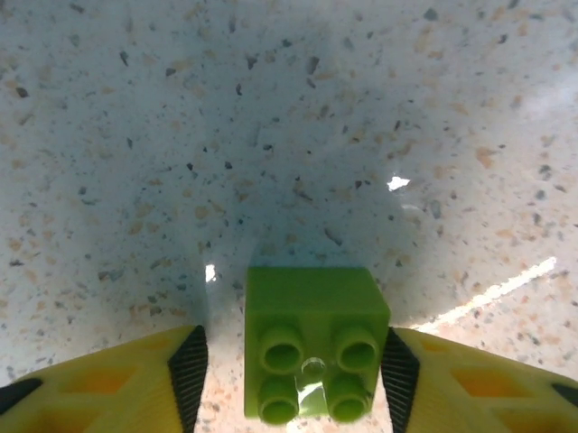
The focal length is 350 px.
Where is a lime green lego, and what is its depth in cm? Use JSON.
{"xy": [316, 320], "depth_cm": 7.5}
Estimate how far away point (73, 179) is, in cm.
7.7
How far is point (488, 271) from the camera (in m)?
0.10
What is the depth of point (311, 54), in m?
0.07
